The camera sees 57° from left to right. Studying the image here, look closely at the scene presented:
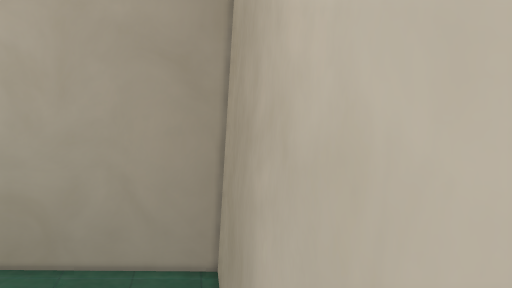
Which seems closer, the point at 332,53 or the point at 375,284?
the point at 375,284

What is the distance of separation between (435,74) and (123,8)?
1911 mm

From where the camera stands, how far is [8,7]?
6.443ft

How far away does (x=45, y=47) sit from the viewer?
6.601 ft

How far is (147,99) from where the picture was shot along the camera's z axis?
210.8 centimetres

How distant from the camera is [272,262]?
0.89 m

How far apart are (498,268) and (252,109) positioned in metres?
1.05

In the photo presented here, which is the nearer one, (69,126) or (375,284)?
(375,284)

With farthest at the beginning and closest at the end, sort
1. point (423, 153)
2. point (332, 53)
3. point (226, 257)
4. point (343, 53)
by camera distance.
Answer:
point (226, 257) → point (332, 53) → point (343, 53) → point (423, 153)

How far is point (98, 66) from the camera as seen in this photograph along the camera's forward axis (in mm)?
2054

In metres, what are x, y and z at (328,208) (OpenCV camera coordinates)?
(0.085, 0.076, 0.553)

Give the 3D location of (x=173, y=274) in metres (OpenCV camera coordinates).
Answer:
(-0.393, 0.622, 2.245)

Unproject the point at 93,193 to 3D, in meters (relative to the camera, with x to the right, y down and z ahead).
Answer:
(-0.744, 0.227, 2.157)

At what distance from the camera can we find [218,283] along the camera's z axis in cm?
218.9

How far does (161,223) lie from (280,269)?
1504 mm

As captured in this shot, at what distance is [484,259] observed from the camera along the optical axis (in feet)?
0.86

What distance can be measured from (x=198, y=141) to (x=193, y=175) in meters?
0.16

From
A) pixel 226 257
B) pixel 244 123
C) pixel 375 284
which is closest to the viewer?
pixel 375 284

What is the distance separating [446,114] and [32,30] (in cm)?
204.9

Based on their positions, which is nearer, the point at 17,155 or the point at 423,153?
the point at 423,153

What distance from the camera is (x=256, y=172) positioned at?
1150mm

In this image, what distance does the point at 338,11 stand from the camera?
0.55 m

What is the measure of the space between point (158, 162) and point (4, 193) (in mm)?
692
